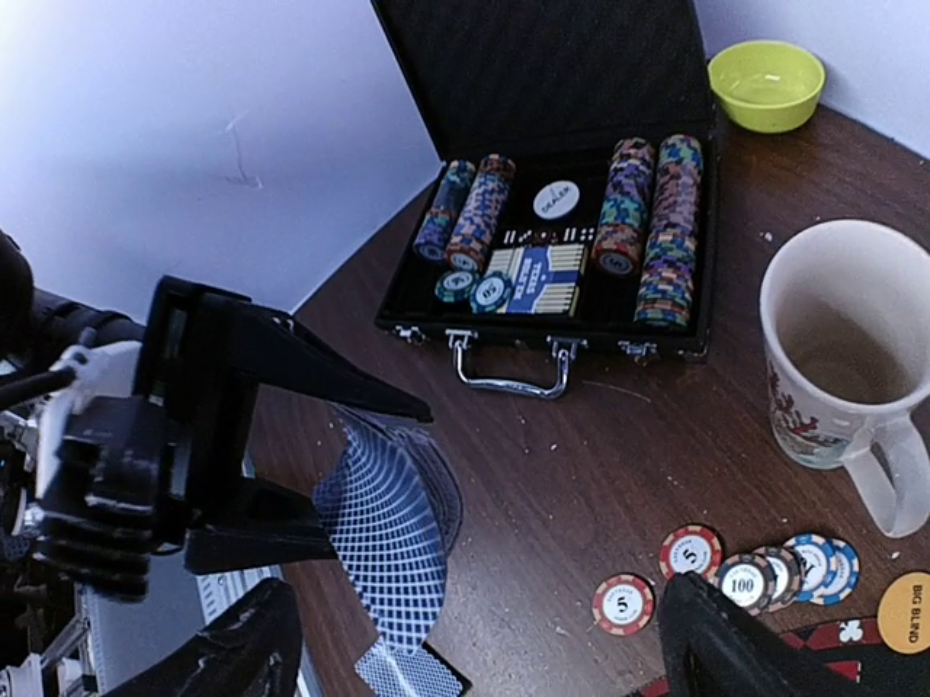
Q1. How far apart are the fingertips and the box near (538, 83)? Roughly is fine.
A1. 18 inches.

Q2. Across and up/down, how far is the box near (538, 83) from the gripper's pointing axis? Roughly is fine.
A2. Right: 2 inches and up: 6 inches.

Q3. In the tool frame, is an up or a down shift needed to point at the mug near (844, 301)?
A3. Up.

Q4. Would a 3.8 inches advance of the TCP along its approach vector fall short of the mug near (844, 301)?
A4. Yes.

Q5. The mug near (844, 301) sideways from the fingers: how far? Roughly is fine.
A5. Right: 8 inches.

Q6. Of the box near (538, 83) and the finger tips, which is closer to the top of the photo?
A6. The box near (538, 83).

